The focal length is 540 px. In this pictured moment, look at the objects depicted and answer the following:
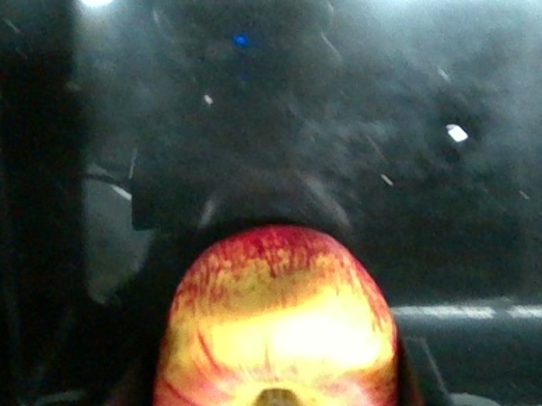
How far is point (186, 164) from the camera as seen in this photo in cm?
17.8

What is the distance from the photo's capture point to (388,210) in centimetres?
18.4

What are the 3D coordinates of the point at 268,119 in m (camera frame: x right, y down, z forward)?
(-0.001, -0.027, 0.173)

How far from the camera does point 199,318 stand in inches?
5.42

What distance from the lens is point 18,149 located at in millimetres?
176

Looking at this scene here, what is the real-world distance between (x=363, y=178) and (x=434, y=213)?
0.093 feet

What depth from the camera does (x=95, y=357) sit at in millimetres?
203

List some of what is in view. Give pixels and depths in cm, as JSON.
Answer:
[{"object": "apple", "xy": [278, 368], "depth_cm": 13.0}]

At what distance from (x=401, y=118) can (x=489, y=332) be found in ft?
0.295

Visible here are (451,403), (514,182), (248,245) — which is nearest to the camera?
(451,403)

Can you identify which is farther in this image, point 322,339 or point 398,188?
point 398,188

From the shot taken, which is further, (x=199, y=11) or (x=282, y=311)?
(x=199, y=11)

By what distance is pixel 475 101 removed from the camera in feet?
0.562

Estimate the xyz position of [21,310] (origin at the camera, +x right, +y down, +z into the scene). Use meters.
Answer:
(-0.086, 0.037, 0.195)

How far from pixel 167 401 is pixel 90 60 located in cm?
10.1

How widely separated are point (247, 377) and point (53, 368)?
10.4 centimetres

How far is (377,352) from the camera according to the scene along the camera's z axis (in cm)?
13.5

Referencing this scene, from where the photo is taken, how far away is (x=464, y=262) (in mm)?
191
